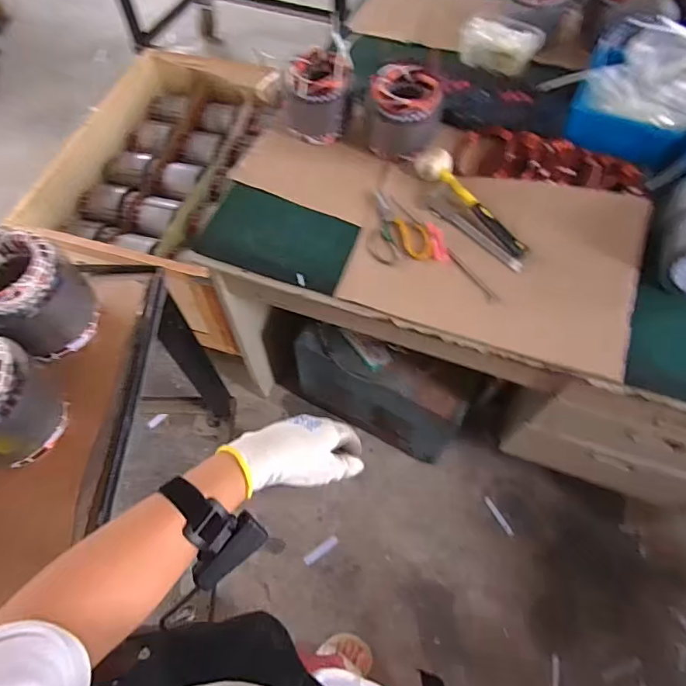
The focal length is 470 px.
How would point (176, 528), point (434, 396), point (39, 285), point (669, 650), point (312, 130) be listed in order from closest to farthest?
point (176, 528), point (39, 285), point (312, 130), point (434, 396), point (669, 650)

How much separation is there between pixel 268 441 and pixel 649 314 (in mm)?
817

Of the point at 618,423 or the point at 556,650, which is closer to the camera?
the point at 618,423

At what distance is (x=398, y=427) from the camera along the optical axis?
1443 millimetres

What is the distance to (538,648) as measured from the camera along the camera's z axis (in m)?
1.303

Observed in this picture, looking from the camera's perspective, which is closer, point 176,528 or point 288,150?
point 176,528

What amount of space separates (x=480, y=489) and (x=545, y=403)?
1.770 ft

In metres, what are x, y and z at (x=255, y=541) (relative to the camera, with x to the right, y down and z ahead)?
(-0.080, 0.179, 0.423)

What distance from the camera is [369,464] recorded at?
149.0 cm

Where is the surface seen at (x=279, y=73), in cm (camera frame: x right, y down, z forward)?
(-12.8, -53.6, 93.1)

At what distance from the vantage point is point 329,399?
1.495 meters

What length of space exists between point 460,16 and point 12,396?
4.369 feet

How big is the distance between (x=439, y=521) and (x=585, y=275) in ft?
2.765

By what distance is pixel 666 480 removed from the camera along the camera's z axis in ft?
3.605

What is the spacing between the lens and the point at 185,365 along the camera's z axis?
39.66 inches

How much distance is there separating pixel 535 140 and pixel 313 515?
3.724ft

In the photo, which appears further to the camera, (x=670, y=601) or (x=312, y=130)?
(x=670, y=601)

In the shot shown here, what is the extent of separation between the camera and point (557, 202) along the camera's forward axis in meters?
0.921

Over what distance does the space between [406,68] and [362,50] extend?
0.344 ft

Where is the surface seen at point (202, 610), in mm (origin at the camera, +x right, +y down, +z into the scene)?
(-358, 677, 1181)

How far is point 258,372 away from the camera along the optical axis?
1473 millimetres

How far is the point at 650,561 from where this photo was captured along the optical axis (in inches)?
55.42

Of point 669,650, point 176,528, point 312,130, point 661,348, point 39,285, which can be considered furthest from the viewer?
point 669,650
